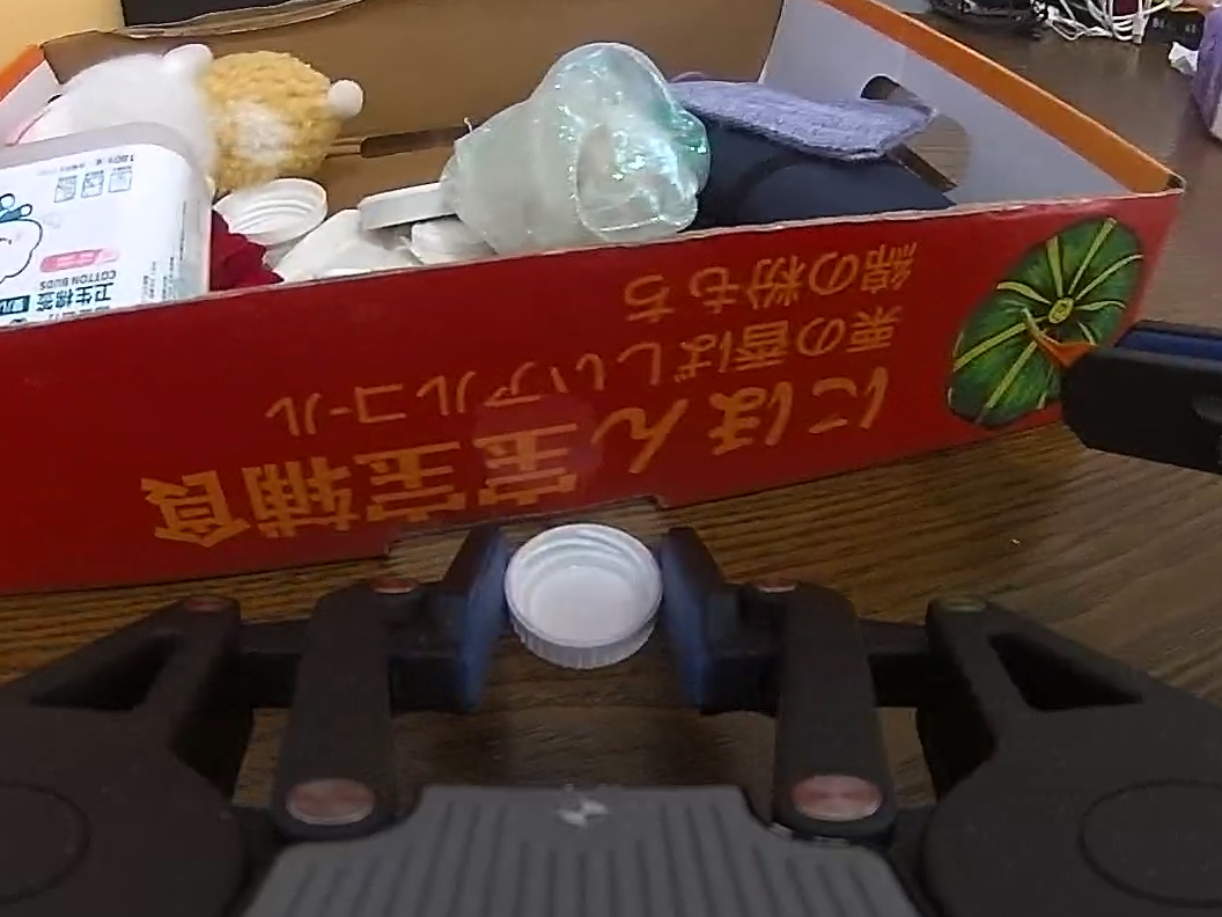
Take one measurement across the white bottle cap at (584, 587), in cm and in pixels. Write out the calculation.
Actual size ~ 2.4 cm
Opposite edges: (584, 523), (584, 669)
Size in the image = 669 - 523 = 146 px
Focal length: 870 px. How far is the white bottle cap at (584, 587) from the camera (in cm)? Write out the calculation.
Distance from the camera = focal length * actual size / size in the image = 870 * 2.4 / 146 = 14.3 cm
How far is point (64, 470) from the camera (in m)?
0.137
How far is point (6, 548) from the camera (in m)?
0.145
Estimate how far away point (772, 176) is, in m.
0.223
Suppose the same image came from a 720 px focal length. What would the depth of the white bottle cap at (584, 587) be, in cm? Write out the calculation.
Distance from the camera = focal length * actual size / size in the image = 720 * 2.4 / 146 = 11.8 cm
